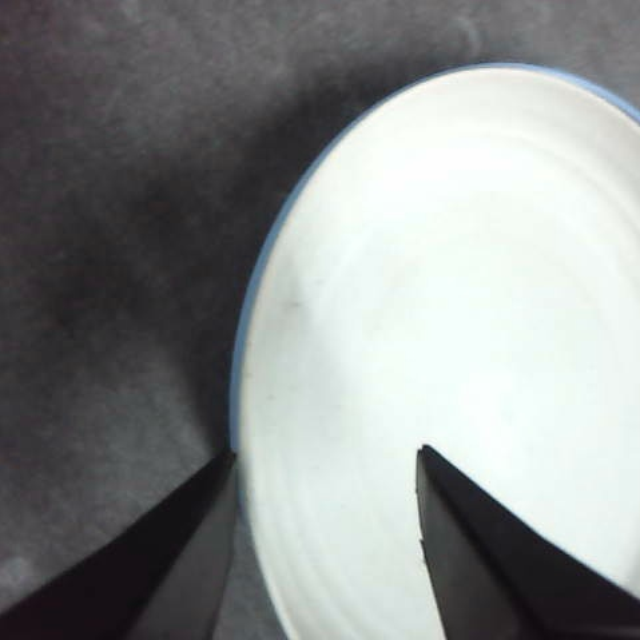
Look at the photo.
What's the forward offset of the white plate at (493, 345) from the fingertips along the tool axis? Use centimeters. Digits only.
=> 8.3
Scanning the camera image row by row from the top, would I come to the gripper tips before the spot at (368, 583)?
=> yes
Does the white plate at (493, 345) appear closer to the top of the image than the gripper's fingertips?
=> yes
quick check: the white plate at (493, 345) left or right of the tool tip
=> right
